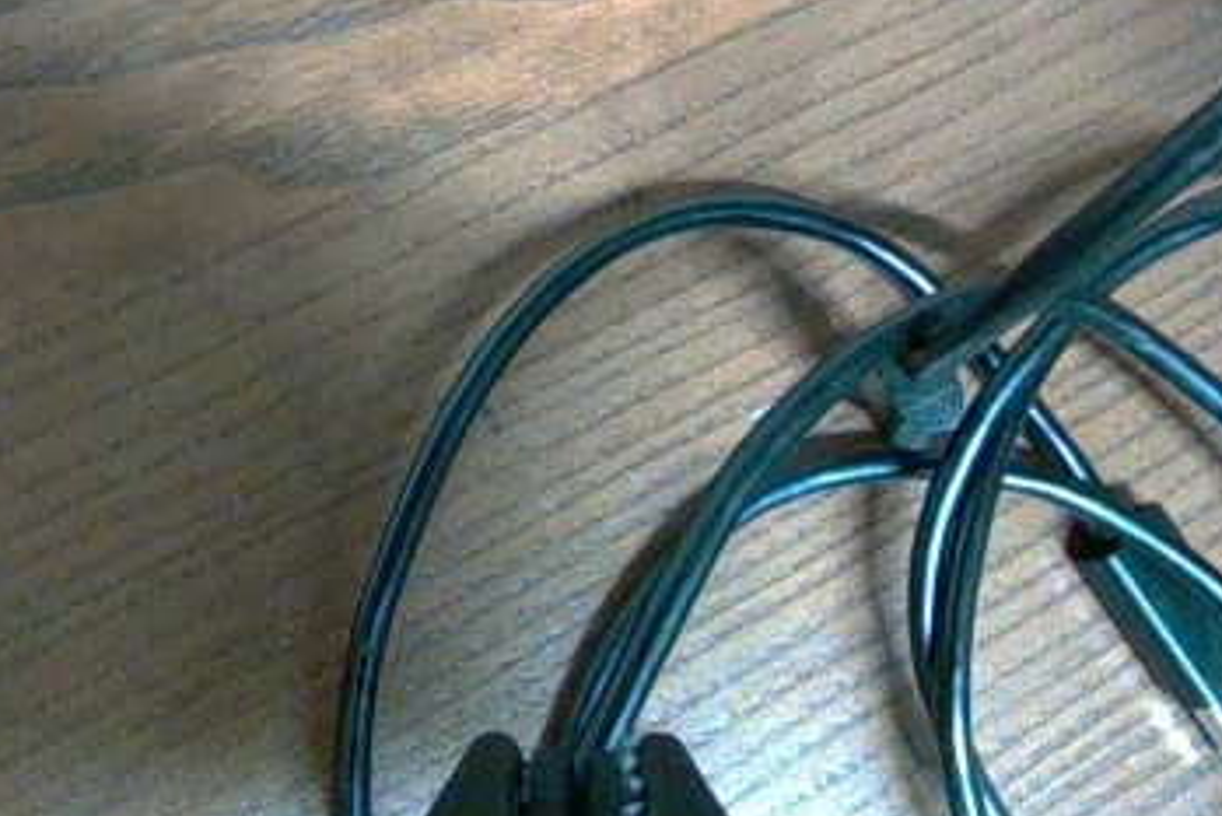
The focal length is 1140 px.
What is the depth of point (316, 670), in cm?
14.5
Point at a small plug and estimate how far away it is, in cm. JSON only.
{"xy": [1192, 646], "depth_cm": 16.4}
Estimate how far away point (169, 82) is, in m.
0.15
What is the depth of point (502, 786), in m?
0.08
